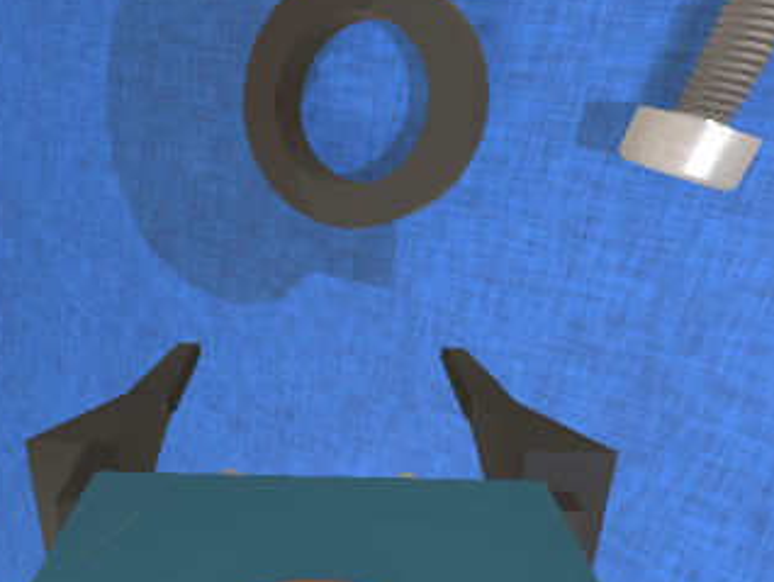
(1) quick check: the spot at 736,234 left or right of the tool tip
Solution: Right
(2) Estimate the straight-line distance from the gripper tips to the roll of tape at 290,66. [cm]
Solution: 14.9 cm
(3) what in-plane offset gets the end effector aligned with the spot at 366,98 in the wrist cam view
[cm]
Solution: 2.1 cm right and 7.6 cm up
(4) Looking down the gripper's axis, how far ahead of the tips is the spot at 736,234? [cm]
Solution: 3.7 cm
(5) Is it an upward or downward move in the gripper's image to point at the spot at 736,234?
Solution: Up
